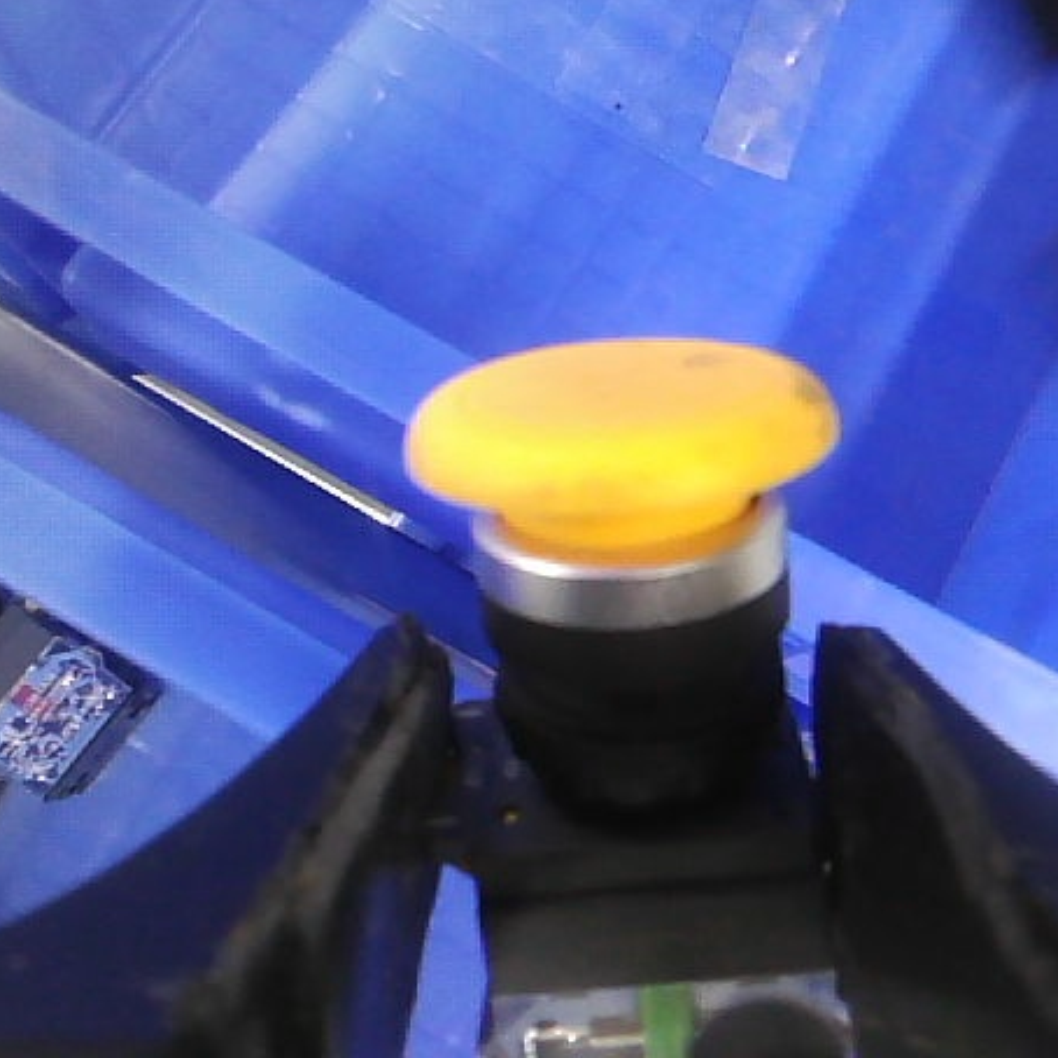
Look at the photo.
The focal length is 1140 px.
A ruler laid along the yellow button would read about 3.4 cm.
